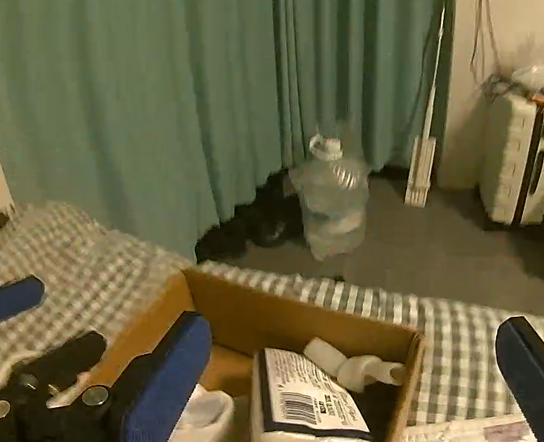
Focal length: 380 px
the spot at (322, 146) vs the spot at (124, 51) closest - the spot at (124, 51)
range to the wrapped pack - 229 mm
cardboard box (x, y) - (293, 313)
